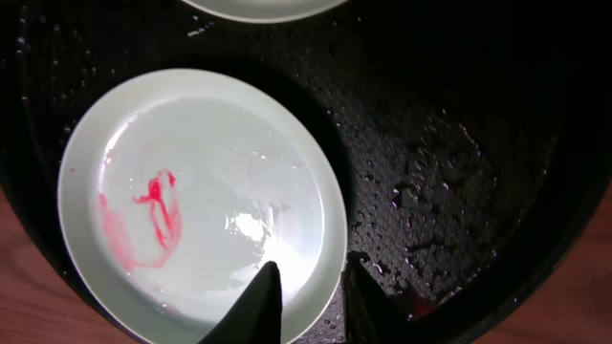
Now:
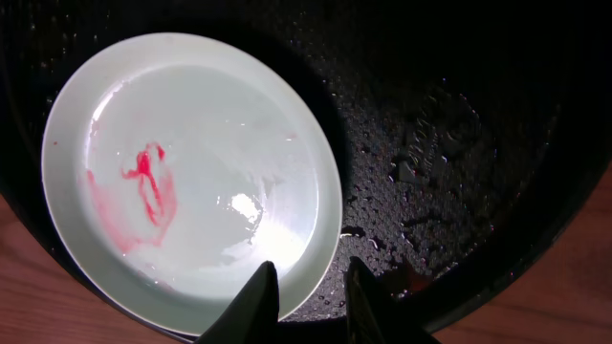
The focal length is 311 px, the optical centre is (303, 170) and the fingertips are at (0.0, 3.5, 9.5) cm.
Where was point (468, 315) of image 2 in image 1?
[473, 341]
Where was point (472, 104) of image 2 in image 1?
[471, 134]
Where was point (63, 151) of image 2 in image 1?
[79, 177]
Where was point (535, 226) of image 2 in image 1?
[536, 253]
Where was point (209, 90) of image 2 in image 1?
[219, 120]
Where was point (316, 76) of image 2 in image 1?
[322, 108]
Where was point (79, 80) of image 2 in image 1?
[97, 111]
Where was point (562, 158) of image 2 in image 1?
[560, 186]
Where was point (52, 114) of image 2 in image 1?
[70, 143]
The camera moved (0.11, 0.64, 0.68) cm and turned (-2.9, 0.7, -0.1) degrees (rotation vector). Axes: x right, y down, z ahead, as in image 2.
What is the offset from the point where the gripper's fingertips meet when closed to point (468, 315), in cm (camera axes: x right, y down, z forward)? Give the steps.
Match in image 1: (473, 341)
Lens distortion: small
With the camera's turn undone = (473, 341) rotated by (2.9, -0.7, 0.1) degrees = (464, 320)
Shift in y = 320 - 315 = 5 px, too small to triangulate
Depth: about 17.5 cm
Right of the camera: about 9.4 cm
Down from the camera: about 8.3 cm
Offset = (right, down, depth) - fingertips = (9.4, 8.3, 17.5) - (0.0, 3.5, 9.5) = (9.4, 4.8, 8.0) cm
Between the fingers? no
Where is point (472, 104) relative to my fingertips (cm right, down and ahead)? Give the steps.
Match in image 1: (471, 134)
Lens distortion: small
With the camera's turn undone = (471, 134) rotated by (2.9, -0.7, 0.1) degrees = (467, 119)
Shift in y = 119 - 104 = 15 px
Pixels from centre = 119 - 170 = -51 px
Depth = (focal length * move down - pixels from centre * move ahead) / shift = (311 * 0.64 - (-51) * 0.68) / 15 = (199.04 - (-34.68)) / 15 = 233.72 / 15 = 15.6 cm
Right of the camera = (x - centre x) * depth / focal length = (472 - 303) * 15.6 / 311 = 8.5 cm
Down from the camera = (y - centre y) * depth / focal length = (104 - 170) * 15.6 / 311 = -3.3 cm
Offset = (right, down, depth) - fingertips = (8.5, -3.3, 15.6) - (0.0, 3.5, 9.5) = (8.5, -6.8, 6.1) cm
Between the fingers? no
